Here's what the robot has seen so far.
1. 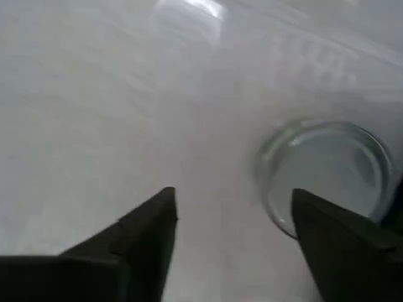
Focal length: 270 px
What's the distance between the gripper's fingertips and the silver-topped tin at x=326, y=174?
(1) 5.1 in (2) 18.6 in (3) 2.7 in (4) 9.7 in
(1)
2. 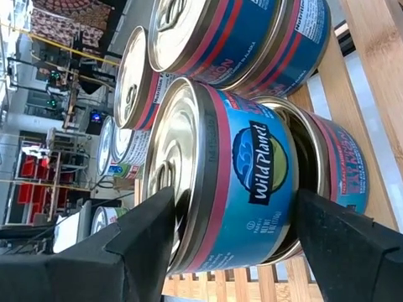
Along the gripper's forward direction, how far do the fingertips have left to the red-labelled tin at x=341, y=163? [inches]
0.7 in
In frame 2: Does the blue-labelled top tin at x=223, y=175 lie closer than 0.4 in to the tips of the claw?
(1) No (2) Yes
(1)
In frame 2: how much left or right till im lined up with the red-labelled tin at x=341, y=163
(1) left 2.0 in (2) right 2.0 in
(2)
